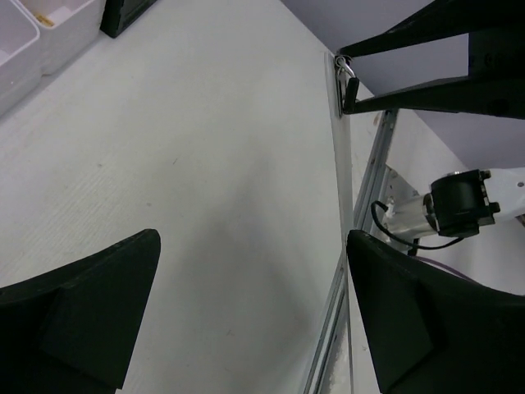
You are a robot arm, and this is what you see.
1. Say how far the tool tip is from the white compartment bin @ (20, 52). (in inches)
About 10.3 inches.
